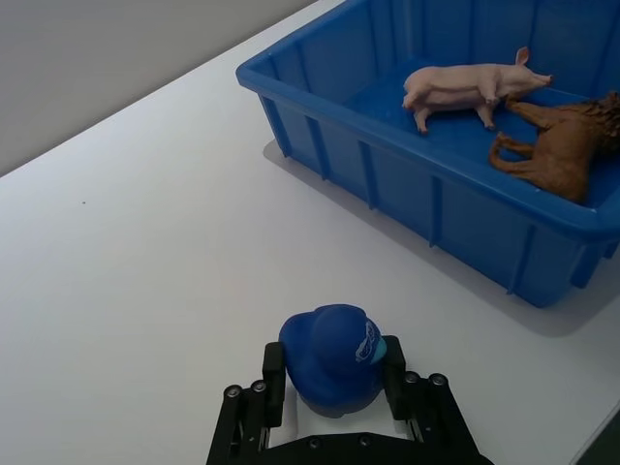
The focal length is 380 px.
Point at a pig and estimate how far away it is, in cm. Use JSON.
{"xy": [466, 86], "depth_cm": 25.2}
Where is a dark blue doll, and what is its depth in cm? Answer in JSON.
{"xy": [334, 346], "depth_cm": 15.0}
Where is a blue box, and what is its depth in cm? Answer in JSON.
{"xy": [327, 82], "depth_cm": 29.6}
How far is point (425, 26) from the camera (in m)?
0.308
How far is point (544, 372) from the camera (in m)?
0.165
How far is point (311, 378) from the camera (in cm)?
16.0
